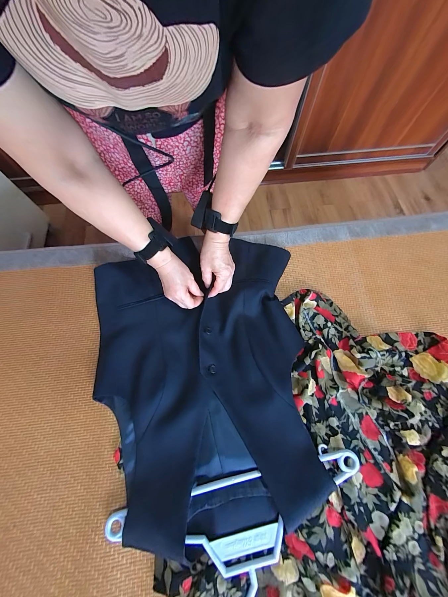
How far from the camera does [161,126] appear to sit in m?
0.28

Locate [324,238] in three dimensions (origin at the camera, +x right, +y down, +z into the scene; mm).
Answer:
(247, -147, 527)

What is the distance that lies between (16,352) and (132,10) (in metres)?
0.57

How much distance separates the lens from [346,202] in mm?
1208

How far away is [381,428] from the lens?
40.1 centimetres

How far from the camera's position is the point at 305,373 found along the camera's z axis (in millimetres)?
426

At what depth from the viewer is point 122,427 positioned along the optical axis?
392mm

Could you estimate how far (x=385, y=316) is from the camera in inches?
18.84

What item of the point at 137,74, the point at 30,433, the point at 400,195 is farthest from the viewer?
the point at 400,195

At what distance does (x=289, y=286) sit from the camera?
503 millimetres

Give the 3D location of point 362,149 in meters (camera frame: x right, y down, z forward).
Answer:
(0.745, -0.800, 1.154)

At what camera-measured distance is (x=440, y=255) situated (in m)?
0.53

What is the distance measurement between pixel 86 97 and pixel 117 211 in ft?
0.44

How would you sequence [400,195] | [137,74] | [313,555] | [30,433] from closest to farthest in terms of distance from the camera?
[137,74]
[313,555]
[30,433]
[400,195]

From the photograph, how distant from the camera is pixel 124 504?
36.0 cm

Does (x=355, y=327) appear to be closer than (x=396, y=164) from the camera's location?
Yes

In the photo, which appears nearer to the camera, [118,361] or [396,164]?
[118,361]

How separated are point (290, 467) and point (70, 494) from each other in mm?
376

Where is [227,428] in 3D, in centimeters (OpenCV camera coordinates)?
(0.6, 23.5, 38.9)

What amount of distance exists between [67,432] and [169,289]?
326 millimetres

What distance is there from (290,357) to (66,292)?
1.677ft

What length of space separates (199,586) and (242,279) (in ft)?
1.63

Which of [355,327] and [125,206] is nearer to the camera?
[125,206]
